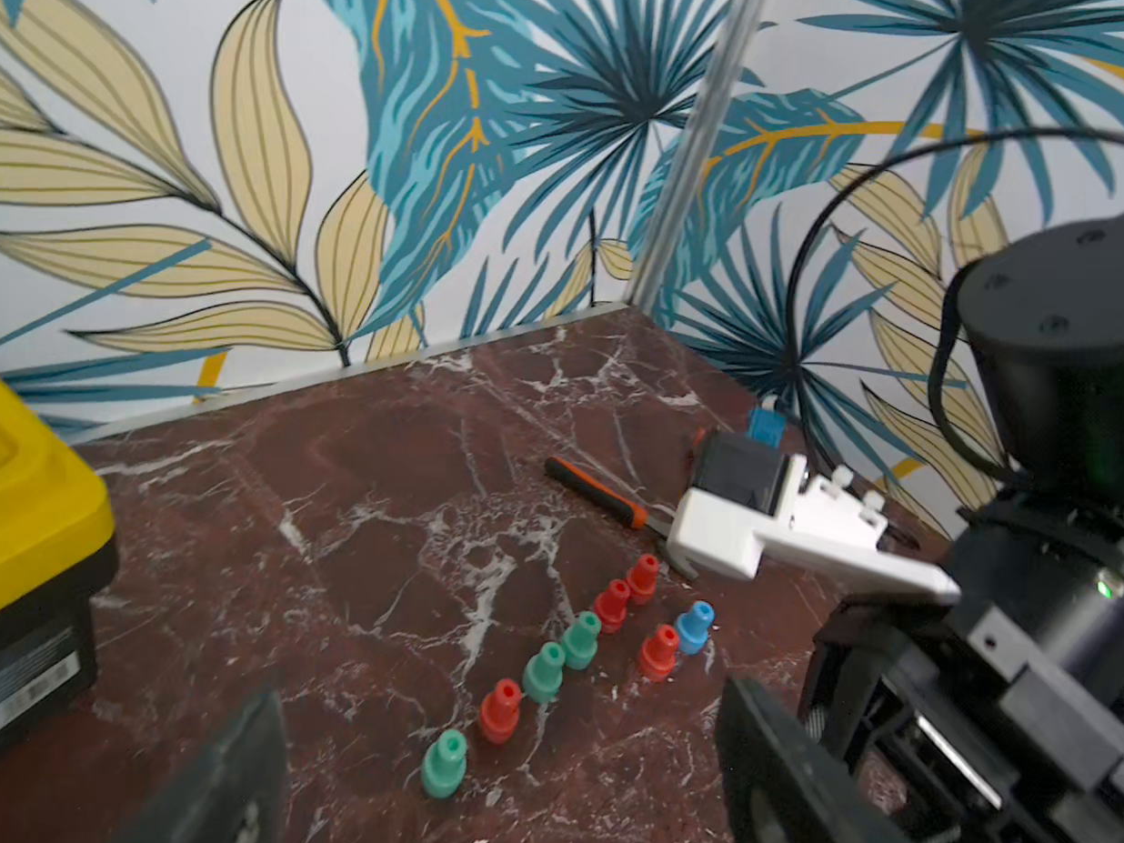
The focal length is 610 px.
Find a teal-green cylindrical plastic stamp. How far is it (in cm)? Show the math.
Position in the image: (446, 758)
Edges: (442, 798), (446, 730)
Span in pixels = √((446 - 442)² + (798 - 730)²) = 68 px
Actual span ≈ 4.1 cm
Depth = focal length × actual span / span in pixels = 610 × 4.1 / 68 = 36.8 cm
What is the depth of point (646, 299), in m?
1.039
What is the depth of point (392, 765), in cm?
38.2
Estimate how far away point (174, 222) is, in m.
0.510
